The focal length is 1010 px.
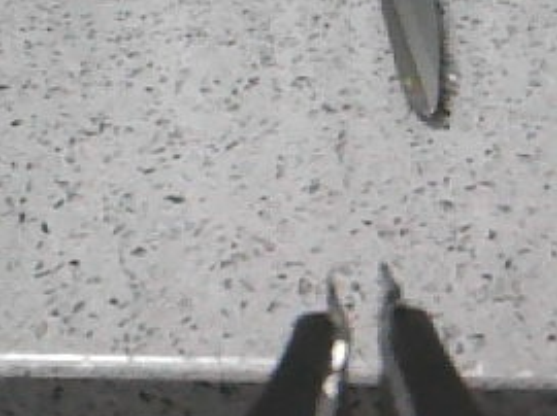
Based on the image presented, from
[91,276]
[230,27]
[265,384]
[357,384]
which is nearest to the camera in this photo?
[265,384]

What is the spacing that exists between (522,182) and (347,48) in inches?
2.37

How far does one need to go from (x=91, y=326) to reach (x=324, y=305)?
40mm

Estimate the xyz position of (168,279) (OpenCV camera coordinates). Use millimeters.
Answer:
(-20, 13, 188)

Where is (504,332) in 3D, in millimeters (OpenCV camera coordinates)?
(39, 21, 173)

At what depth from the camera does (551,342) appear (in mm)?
171

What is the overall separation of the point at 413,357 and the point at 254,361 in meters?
0.074

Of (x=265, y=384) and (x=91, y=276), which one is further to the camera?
(x=91, y=276)

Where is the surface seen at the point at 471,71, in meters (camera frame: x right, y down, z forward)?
(0.044, -0.031, 0.227)

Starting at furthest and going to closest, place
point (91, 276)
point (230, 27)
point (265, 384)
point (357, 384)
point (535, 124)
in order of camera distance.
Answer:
point (230, 27) → point (535, 124) → point (91, 276) → point (357, 384) → point (265, 384)

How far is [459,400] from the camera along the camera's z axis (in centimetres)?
9.4

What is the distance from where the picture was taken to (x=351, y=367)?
0.171 meters

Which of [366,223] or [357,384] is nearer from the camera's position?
[357,384]

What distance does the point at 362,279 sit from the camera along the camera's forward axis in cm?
18.5

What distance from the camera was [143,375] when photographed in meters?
0.176

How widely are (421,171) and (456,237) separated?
19 mm

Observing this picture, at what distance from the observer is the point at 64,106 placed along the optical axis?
22.8cm

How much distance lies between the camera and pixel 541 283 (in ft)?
0.592

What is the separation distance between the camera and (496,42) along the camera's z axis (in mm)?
235

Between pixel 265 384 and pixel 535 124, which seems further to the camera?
pixel 535 124

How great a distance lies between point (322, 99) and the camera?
22.4 centimetres

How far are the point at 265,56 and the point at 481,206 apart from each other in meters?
0.070
